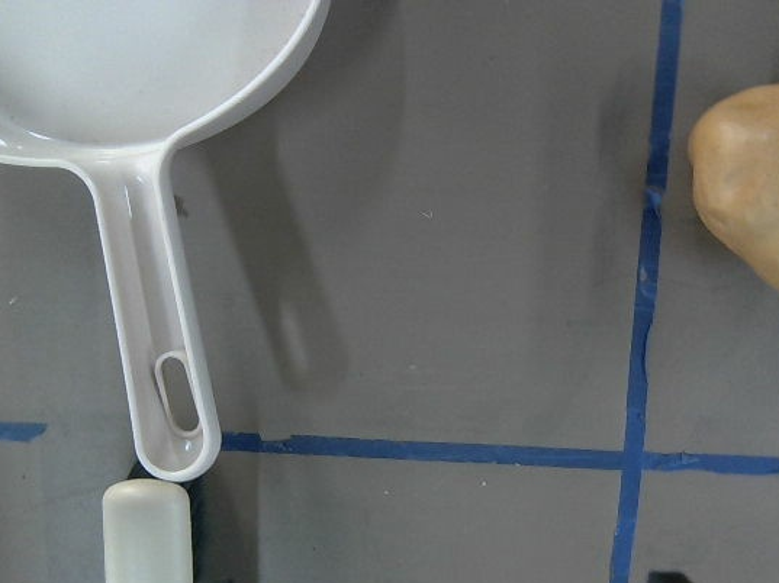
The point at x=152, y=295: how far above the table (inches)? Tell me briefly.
Its height is 2.8 in.

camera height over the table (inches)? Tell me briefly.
It's 13.1 in up.

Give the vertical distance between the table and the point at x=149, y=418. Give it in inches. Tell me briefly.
It's 3.3 in up.

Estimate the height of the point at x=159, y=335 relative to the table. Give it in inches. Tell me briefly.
It's 2.9 in up.

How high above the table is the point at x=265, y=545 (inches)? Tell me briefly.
Its height is 0.0 in.

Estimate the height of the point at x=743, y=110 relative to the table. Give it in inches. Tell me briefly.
Its height is 1.6 in.

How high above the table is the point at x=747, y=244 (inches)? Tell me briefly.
It's 1.5 in up.

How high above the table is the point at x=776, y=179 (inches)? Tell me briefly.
It's 2.0 in up.

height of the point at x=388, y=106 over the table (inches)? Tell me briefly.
It's 0.0 in up.

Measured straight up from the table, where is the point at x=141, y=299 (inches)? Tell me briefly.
It's 2.9 in up.

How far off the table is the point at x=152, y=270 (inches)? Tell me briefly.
It's 2.7 in up.

